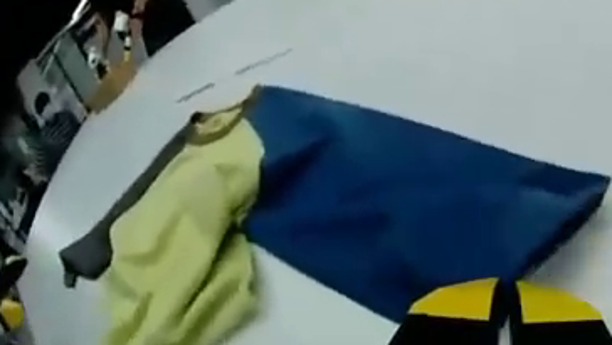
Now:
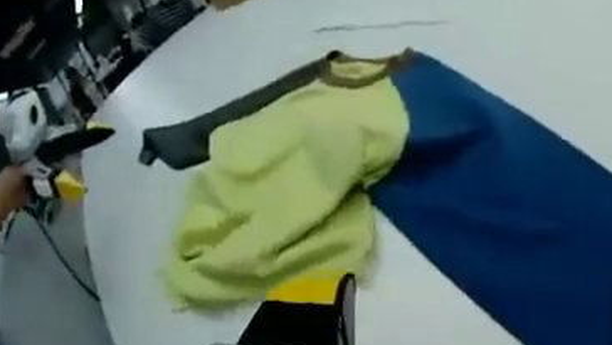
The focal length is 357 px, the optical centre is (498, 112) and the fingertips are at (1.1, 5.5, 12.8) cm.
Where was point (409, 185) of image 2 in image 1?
[272, 210]
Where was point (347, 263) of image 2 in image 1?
[238, 300]
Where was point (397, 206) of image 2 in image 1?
[267, 232]
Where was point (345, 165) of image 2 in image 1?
[213, 210]
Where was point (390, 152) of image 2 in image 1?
[249, 183]
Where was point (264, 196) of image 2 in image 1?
[162, 269]
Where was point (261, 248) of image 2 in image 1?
[165, 316]
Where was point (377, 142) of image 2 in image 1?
[235, 178]
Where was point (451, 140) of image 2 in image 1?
[299, 155]
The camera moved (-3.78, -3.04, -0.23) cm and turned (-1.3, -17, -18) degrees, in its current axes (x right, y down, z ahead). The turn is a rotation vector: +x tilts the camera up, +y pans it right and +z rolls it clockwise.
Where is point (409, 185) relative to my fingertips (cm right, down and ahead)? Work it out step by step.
In image 1: (272, 210)
Lens distortion: large, but it mostly cancels out here
With the camera's turn undone = (272, 210) rotated by (1.3, 17, 18) degrees = (385, 140)
Shift in y = 140 - 185 = -45 px
Pixels from centre = 140 - 112 = 28 px
Depth = (focal length × move down - pixels from centre × move ahead) / shift = (357 × (-3.04) - 28 × (-0.23)) / (-45) = (-1085.28 - (-6.44)) / (-45) = -1078.84 / (-45) = 24.0 cm
Right of the camera ≈ -6.2 cm
Down from the camera ≈ 5.1 cm
Offset = (right, down, depth) - fingertips = (-6.2, 5.1, 24.0) - (1.1, 5.5, 12.8) = (-7.3, -0.4, 11.2) cm
Between the fingers? no
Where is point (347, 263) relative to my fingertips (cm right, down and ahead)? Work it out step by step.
In image 1: (238, 300)
Lens distortion: too large to triangulate
Estimated depth ≈ 19.9 cm
Right of the camera ≈ -9.6 cm
Down from the camera ≈ 9.6 cm
Offset = (right, down, depth) - fingertips = (-9.6, 9.6, 19.9) - (1.1, 5.5, 12.8) = (-10.7, 4.1, 7.1) cm
Between the fingers? no
